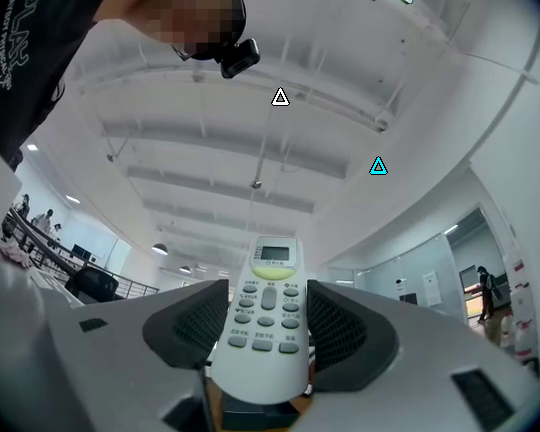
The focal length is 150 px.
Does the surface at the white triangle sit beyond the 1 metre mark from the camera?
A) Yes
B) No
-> A
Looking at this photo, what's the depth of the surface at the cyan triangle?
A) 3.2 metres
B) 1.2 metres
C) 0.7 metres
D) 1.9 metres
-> D
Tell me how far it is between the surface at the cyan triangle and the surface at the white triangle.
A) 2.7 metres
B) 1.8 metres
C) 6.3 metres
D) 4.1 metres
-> B
